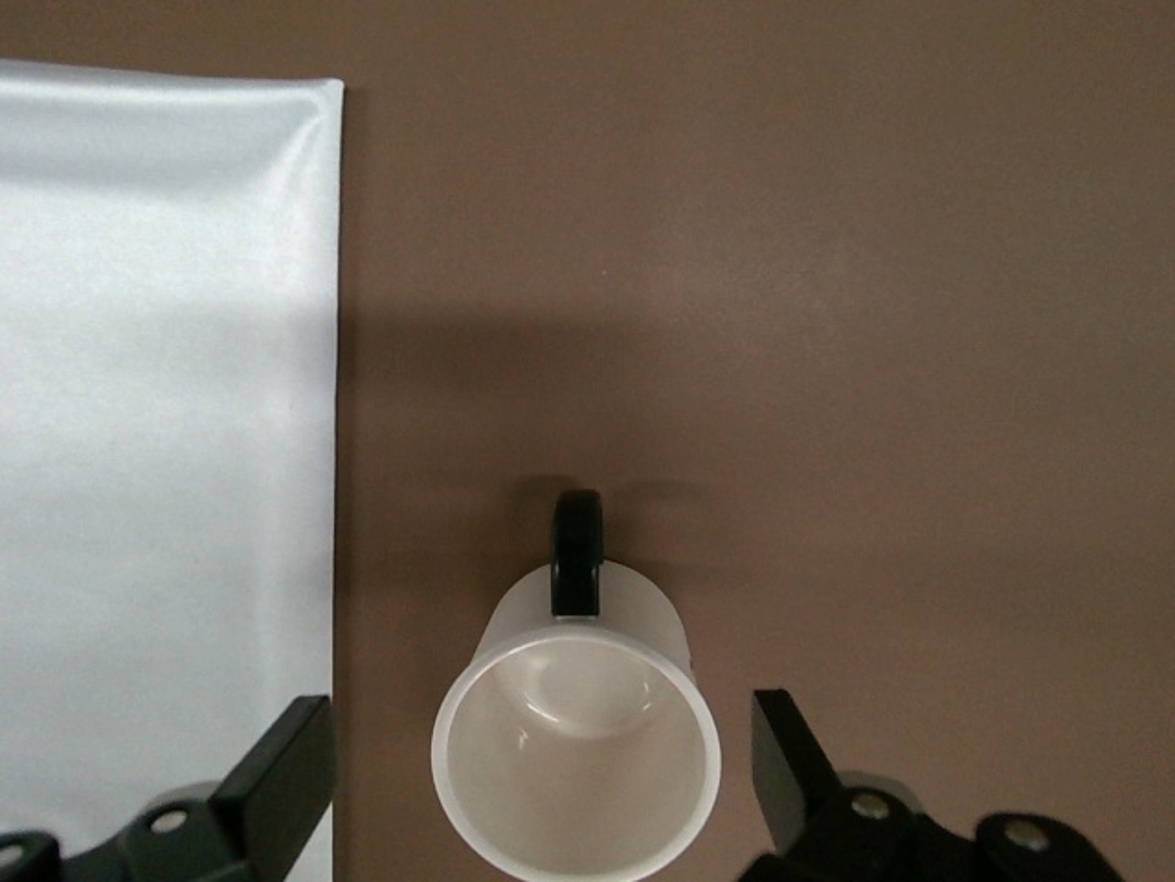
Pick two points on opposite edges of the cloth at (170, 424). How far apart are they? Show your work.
Physical size ~ 31.9 cm
Edge pixels: (170, 83), (170, 785)
Size in pixels = 785 - 83 = 702 px
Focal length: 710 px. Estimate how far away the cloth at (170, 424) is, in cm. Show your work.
Distance from the camera = focal length * physical size / size in pixels = 710 * 31.9 / 702 = 32.3 cm
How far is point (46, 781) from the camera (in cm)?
34.5
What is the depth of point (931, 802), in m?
0.327
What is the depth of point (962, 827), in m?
0.329
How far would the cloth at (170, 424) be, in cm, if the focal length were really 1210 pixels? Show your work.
Distance from the camera = focal length * physical size / size in pixels = 1210 * 31.9 / 702 = 55.0 cm
